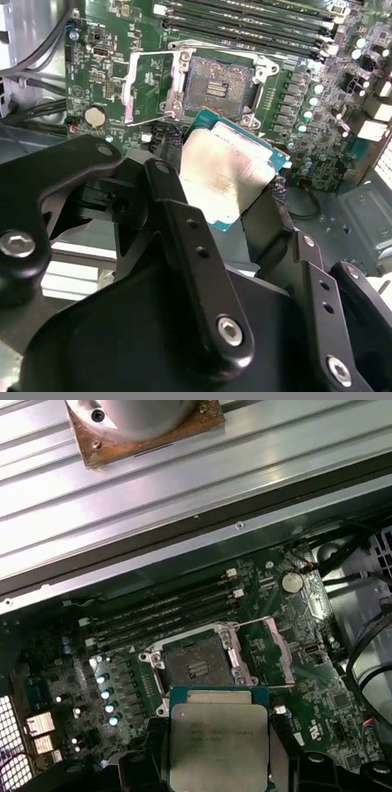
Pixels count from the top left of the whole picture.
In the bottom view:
Looking at point (93, 706) and the cpu at (218, 750), the one further back is point (93, 706).
Point (235, 435) appears at a camera distance of 37.3 cm.
From the lens, point (72, 640) is about 34.1 cm away.
